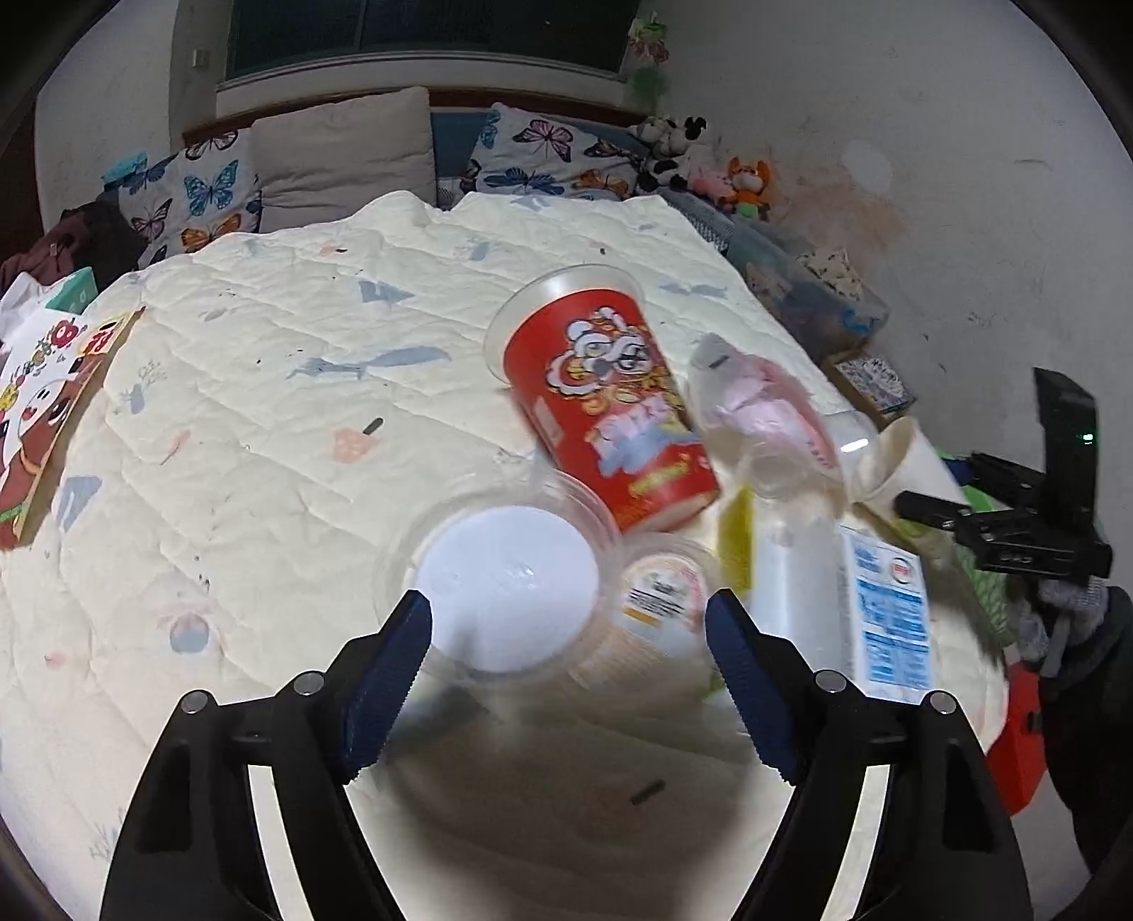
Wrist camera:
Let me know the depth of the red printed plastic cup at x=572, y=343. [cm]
Around 17.7 cm.
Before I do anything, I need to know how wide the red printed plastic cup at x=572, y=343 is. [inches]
Around 2.5 in, I'd say.
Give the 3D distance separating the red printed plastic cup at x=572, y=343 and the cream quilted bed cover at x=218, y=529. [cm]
~19.0 cm
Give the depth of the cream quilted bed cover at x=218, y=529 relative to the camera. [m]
Close to 0.162 m.
